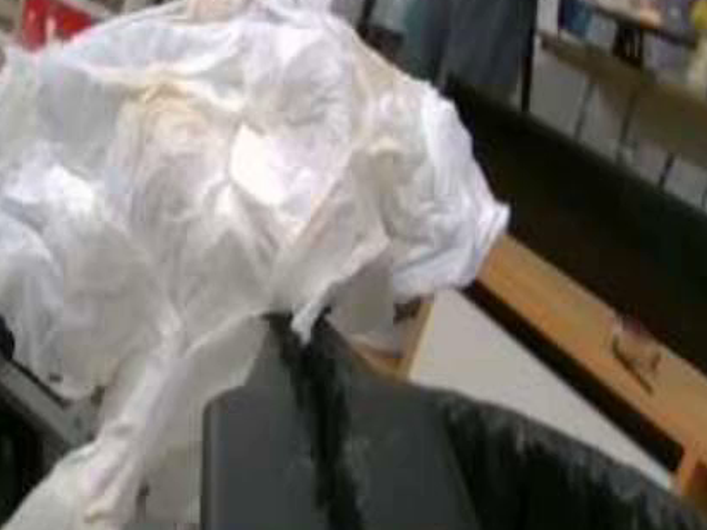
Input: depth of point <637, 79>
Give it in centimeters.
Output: Maybe 271.2 cm.
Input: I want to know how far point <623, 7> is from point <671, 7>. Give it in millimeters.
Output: The distance is about 166 mm.
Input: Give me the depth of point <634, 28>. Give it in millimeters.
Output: Roughly 2882 mm.
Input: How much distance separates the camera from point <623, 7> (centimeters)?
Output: It's roughly 289.8 cm from the lens.
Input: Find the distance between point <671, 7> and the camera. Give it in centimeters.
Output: Looks like 277.1 cm.
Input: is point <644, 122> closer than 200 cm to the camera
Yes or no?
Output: no
